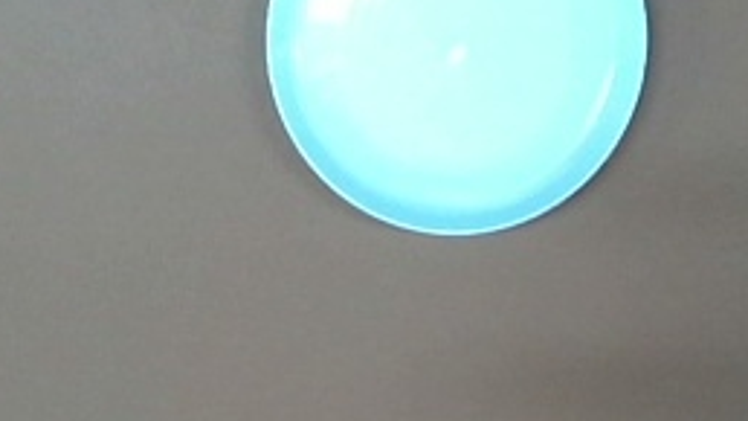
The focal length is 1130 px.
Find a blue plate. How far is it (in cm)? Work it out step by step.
Pixel: (459, 18)
Opposite edges: (268, 39), (645, 39)
Apparent size = 645 - 268 = 377 px
True size ~ 18.4 cm
Distance = focal length * true size / apparent size = 1130 * 18.4 / 377 = 55.2 cm
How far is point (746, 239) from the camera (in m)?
0.58
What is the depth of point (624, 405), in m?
0.60
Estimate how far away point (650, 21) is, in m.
0.56
